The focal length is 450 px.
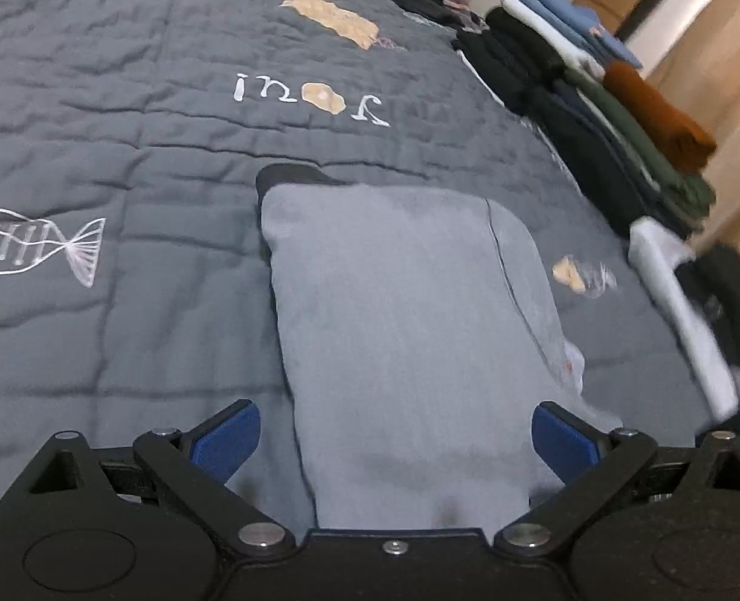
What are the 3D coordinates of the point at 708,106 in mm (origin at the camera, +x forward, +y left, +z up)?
(1232, -1266, 738)

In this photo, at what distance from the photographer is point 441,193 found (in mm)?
364

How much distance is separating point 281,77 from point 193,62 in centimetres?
11.0

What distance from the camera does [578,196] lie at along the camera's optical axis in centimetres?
67.9

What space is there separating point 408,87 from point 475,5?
1471mm

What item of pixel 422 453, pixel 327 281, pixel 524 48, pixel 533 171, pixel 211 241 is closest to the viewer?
pixel 422 453

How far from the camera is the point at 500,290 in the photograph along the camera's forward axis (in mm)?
332

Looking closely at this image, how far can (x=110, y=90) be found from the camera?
1.123 ft

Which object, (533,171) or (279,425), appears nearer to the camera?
(279,425)

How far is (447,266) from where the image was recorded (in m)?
0.32

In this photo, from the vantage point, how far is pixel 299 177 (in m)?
0.31

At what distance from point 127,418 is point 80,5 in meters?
0.58

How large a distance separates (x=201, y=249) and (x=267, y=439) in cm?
13.7

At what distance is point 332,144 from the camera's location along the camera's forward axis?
445mm

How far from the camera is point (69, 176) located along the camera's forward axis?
0.874ft

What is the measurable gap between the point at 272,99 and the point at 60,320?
1.112 feet

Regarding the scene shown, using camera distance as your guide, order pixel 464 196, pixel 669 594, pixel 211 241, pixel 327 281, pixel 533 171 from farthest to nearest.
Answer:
pixel 533 171 > pixel 464 196 > pixel 211 241 > pixel 327 281 > pixel 669 594

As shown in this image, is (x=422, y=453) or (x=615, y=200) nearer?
(x=422, y=453)

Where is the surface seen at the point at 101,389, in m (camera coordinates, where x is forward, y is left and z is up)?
(0.201, 0.140, -0.046)

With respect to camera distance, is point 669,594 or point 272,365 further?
point 272,365

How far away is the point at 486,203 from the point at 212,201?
224mm

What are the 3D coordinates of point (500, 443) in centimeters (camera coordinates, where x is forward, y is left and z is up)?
(24.6, -7.5, -8.3)

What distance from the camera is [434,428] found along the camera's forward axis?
0.23 meters
